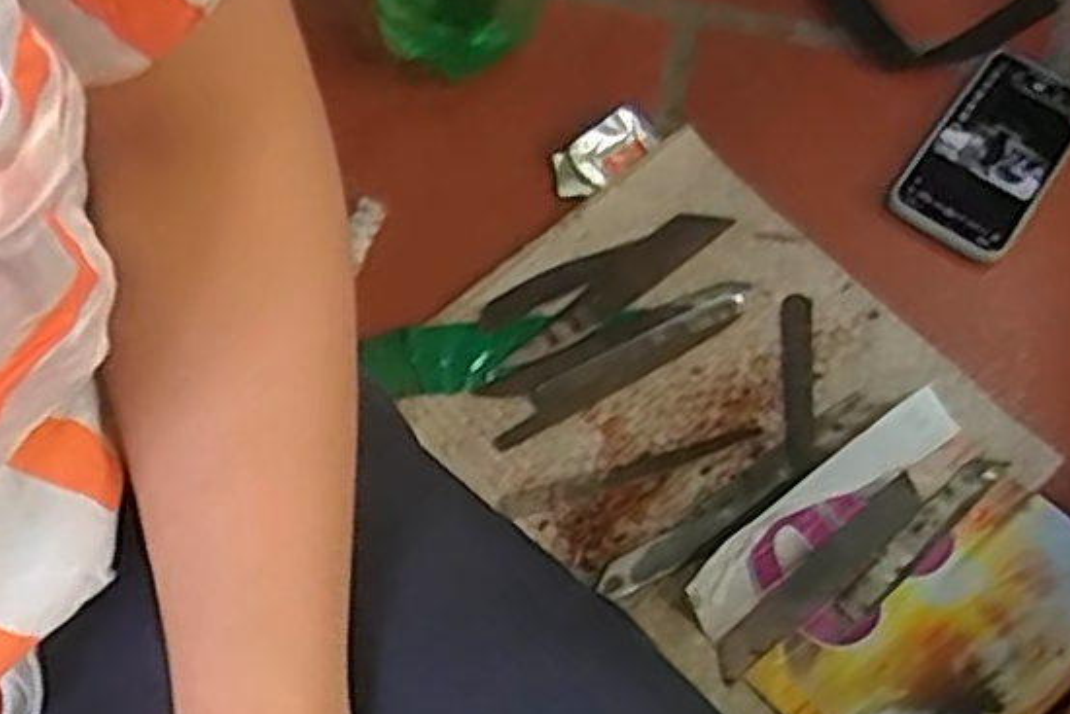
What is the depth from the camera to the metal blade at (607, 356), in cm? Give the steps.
Edges: (494, 441), (746, 306)
Physical size parallel to the image plane ≈ 16.8 cm
Size in pixels = √((746 − 494)² + (441 − 306)²) = 286 px
Focal length ≈ 1160 px
Distance from the camera = focal length × physical size ÷ size in pixels = 1160 × 16.8 ÷ 286 = 68.1 cm
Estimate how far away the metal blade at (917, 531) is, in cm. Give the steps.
Edges: (992, 460), (842, 614)
Physical size parallel to the image plane ≈ 12.0 cm
Size in pixels = √((992 − 842)² + (614 − 460)²) = 215 px
Distance from the camera = focal length × physical size ÷ size in pixels = 1160 × 12.0 ÷ 215 = 64.7 cm
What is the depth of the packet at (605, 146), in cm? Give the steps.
Edges: (555, 194), (651, 123)
Physical size parallel to the image plane ≈ 7.5 cm
Size in pixels = √((651 − 555)² + (194 − 123)²) = 119 px
Distance from the camera = focal length × physical size ÷ size in pixels = 1160 × 7.5 ÷ 119 = 73.1 cm
